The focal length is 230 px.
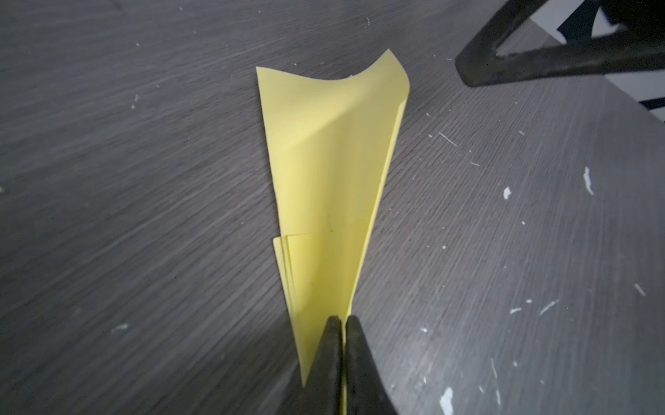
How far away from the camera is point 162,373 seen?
0.259 ft

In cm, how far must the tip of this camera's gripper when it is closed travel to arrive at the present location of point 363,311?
1.7

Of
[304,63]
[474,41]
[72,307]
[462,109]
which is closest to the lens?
[72,307]

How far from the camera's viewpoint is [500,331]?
0.122 metres

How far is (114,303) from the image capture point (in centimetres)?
8.3

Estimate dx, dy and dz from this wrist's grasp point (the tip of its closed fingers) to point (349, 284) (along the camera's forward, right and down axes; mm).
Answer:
(15, 6, -13)

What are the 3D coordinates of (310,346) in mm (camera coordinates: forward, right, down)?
(94, -12, 56)

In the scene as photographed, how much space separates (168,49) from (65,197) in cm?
9.6

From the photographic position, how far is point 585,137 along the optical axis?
0.249 metres

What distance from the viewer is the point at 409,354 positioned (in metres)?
0.104

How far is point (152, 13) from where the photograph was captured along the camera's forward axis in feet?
0.484

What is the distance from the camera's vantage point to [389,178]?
0.145 metres

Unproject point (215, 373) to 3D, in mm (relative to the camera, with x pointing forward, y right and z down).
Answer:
(83, -44, 58)

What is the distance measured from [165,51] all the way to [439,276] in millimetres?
200

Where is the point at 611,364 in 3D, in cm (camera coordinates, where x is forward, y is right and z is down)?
(13.3, 15.6, 8.9)

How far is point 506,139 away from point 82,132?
28.2cm

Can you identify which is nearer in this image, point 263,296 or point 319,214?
point 263,296

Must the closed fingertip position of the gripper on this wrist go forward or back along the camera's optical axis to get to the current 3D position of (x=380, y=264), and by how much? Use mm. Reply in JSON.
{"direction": "forward", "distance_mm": 25}

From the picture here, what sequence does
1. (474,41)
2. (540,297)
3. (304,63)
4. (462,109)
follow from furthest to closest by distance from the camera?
(462,109) > (304,63) > (540,297) > (474,41)

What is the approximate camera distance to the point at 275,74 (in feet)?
0.510

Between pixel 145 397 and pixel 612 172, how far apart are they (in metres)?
0.382

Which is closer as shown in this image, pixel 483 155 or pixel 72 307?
pixel 72 307

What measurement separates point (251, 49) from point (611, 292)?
0.292 meters

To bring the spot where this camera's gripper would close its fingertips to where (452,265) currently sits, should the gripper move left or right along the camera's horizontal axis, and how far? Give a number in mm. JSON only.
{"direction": "right", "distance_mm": 65}

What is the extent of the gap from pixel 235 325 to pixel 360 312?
0.053 meters

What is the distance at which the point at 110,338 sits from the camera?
0.079m

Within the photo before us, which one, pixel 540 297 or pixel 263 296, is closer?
pixel 263 296
